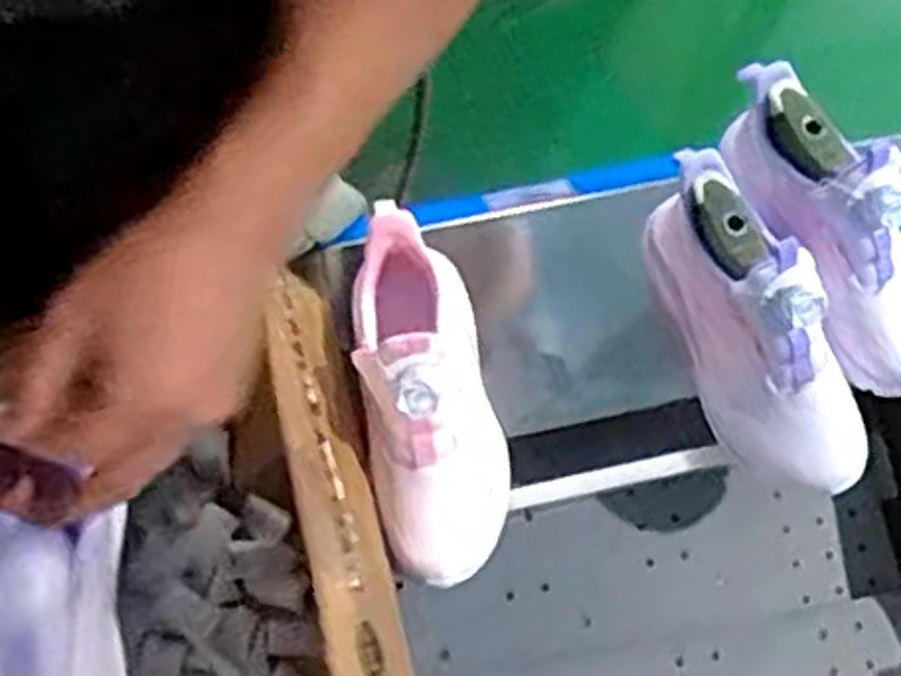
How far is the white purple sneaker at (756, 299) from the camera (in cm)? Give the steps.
Edge pixels: (686, 150), (823, 491)
Actual size parallel to the image plane ≈ 23.2 cm
Apparent size = sqrt((823 - 686)^2 + (491 - 150)^2) = 367 px
Focal length ≈ 1120 px
Distance from the camera = focal length * actual size / apparent size = 1120 * 23.2 / 367 = 70.8 cm
